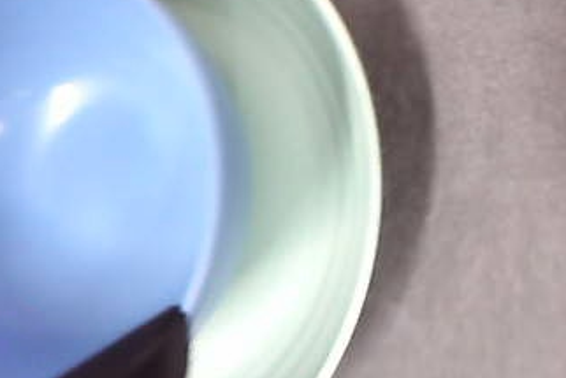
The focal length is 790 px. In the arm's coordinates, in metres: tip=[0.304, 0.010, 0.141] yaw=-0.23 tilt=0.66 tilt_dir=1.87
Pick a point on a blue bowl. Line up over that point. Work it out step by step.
Blue bowl: at (25, 176)
Where the gripper would land: (544, 311)
Gap right in the image ≈ -0.181 m
Gap up in the image ≈ 0.044 m
Image right, in the arm's axes = (cos(yaw), sin(yaw)) = (cos(-0.23), sin(-0.23)) = (0.974, -0.228)
Image up, in the arm's axes = (-sin(yaw), cos(yaw)) = (0.228, 0.974)
Move = gap right · image right + gap up · image up = -0.181 · (0.974, -0.228) + 0.044 · (0.228, 0.974) = (-0.166, 0.084) m
New position = tip + move = (0.304, 0.010) + (-0.166, 0.084) = (0.138, 0.094) m
Distance to move = √((-0.166)² + 0.084²) = 0.186 m
Lined up before moving (within 0.02 m)? 0.186 ≥ 0.02, so no
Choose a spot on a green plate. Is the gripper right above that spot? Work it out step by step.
Green plate: at (280, 310)
Where the gripper would land: (544, 311)
Gap right in the image ≈ -0.081 m
Gap up in the image ≈ -0.001 m
Image right, in the arm's axes = (cos(yaw), sin(yaw)) = (cos(-0.23), sin(-0.23)) = (0.974, -0.228)
Image up, in the arm's axes = (-sin(yaw), cos(yaw)) = (0.228, 0.974)
Move = gap right · image right + gap up · image up = -0.081 · (0.974, -0.228) + (-0.001) · (0.228, 0.974) = (-0.079, 0.017) m
New position = tip + move = (0.304, 0.010) + (-0.079, 0.017) = (0.225, 0.027) m
Distance to move = √((-0.079)² + 0.017²) = 0.081 m
Lined up (within 0.02 m)? 0.081 ≥ 0.02, so no
